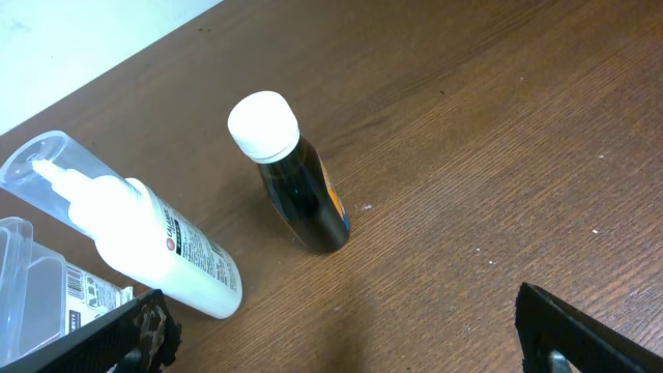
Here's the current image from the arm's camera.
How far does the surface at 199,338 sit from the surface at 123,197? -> As the crow flies, the surface at 123,197 to the surface at 199,338 is 0.121 metres.
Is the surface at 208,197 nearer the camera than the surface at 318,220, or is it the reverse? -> Of the two, the surface at 208,197 and the surface at 318,220, the one nearest the camera is the surface at 318,220.
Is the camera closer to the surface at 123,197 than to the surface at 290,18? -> Yes.
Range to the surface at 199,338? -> The surface at 199,338 lies at roughly 0.223 metres from the camera.
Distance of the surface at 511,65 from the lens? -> The distance between the camera and the surface at 511,65 comes out to 0.280 metres.
